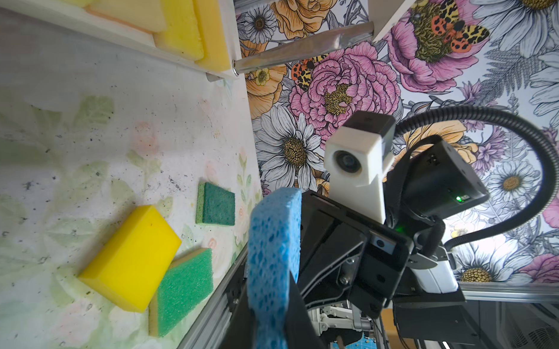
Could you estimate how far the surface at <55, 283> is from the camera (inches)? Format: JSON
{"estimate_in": 6.5}
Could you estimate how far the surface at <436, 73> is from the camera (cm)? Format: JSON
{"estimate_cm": 63.4}
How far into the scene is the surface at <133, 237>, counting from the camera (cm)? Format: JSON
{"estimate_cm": 20.8}
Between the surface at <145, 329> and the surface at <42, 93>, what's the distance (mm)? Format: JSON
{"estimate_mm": 257}
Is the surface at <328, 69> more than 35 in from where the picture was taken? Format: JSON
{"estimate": false}
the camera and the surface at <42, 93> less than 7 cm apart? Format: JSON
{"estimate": false}
